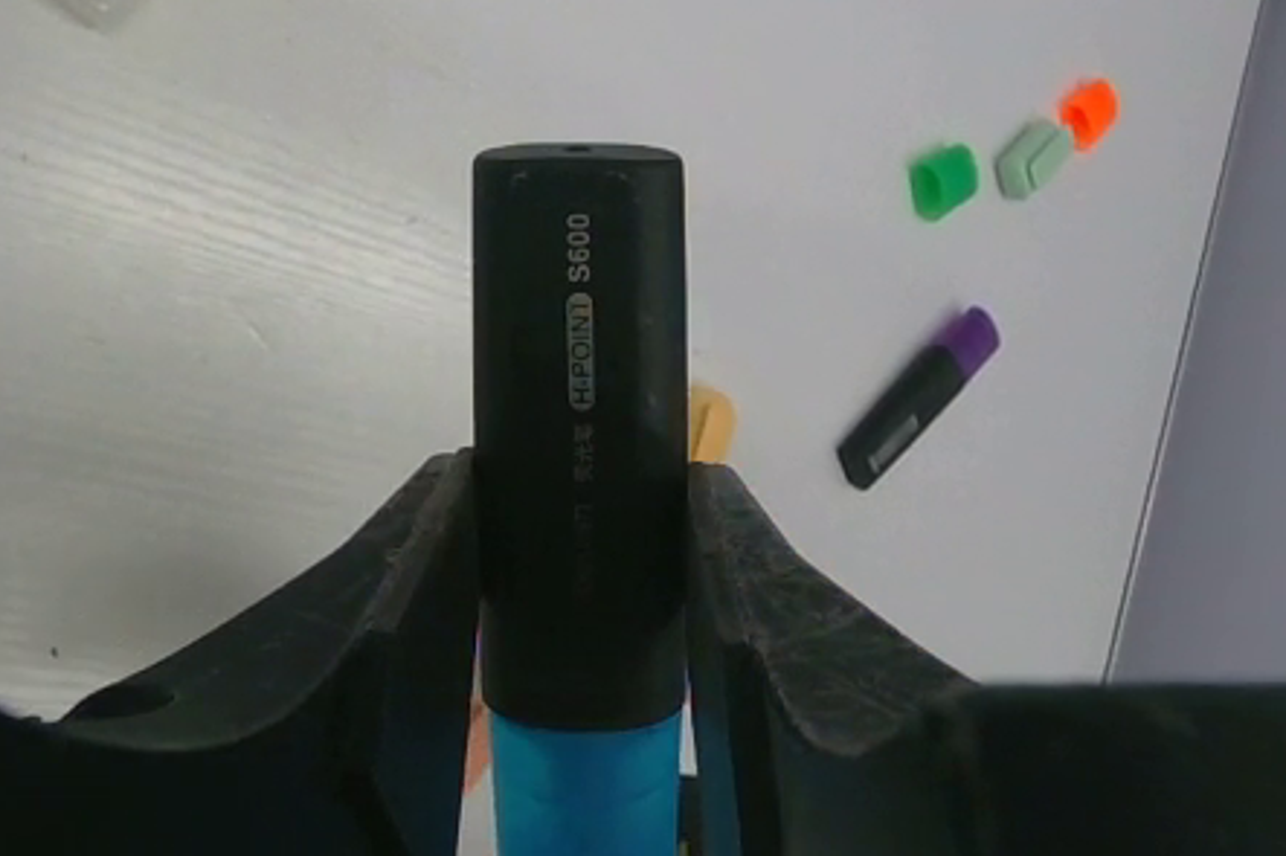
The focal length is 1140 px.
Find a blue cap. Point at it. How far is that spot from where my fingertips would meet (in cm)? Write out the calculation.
Where the fingertips would meet: at (584, 485), depth ≈ 14.9 cm
Blue cap: at (584, 802), depth ≈ 14.5 cm
Forward = object depth - fingertip depth = 14.5 - 14.9 = -0.4 cm
Right of the fingertips ≈ 0.0 cm
Down from the fingertips ≈ 4.0 cm
Distance = √(forward² + right² + down²) = √((-0.4)² + 0.0² + 4.0²) = 4.0 cm
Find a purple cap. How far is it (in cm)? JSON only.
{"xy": [973, 338], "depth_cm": 51.1}
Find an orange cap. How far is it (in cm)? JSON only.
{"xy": [1090, 111], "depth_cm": 56.5}
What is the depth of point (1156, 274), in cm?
65.9
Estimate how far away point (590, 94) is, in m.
0.371
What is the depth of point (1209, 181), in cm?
69.3
